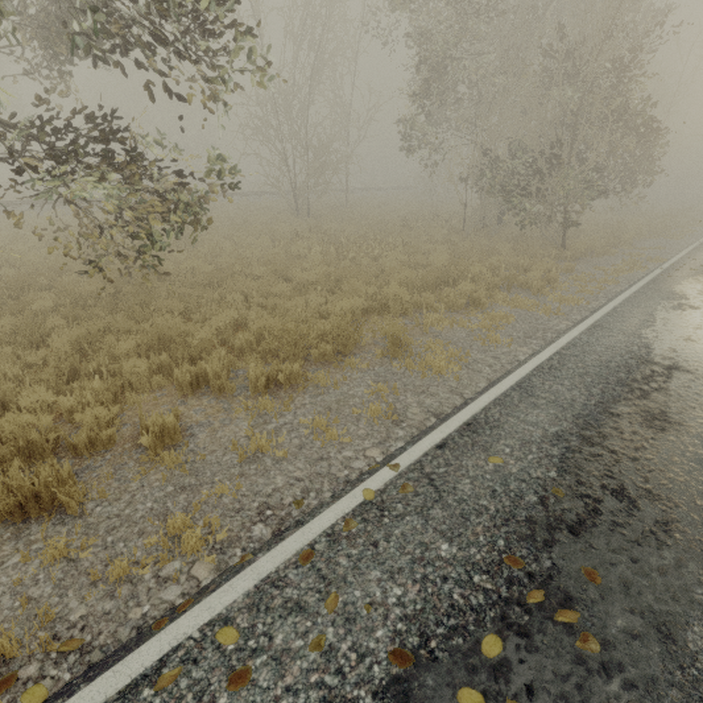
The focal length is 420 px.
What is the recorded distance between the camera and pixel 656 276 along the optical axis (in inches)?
471

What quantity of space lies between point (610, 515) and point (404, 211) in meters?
25.8

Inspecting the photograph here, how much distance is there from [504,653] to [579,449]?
250 cm

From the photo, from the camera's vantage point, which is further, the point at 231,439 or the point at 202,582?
the point at 231,439

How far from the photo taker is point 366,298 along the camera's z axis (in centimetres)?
966

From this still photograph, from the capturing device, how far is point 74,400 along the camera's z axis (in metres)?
5.33

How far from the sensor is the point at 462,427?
4.92 m

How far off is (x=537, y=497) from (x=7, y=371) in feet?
22.6

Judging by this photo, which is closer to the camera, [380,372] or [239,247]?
[380,372]

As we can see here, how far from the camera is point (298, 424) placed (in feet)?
17.2

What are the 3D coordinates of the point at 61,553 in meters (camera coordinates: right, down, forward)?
(-2.30, 1.59, 3.48)

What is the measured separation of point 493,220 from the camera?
837 inches

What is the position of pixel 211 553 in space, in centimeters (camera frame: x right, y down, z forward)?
(-113, 162, 353)

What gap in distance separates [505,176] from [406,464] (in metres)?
14.3

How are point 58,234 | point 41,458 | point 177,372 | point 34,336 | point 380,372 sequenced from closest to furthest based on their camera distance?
point 41,458 < point 177,372 < point 380,372 < point 34,336 < point 58,234

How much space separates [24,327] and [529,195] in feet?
50.0

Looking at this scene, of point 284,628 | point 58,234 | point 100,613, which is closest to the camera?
point 284,628

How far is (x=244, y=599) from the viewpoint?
302 centimetres

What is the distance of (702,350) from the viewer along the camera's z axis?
271 inches

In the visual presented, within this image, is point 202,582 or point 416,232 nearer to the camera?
point 202,582

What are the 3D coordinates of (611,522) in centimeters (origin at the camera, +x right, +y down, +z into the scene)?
(216, 141, 355)

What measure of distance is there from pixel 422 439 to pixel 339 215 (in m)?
21.8

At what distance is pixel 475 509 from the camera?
3.72m
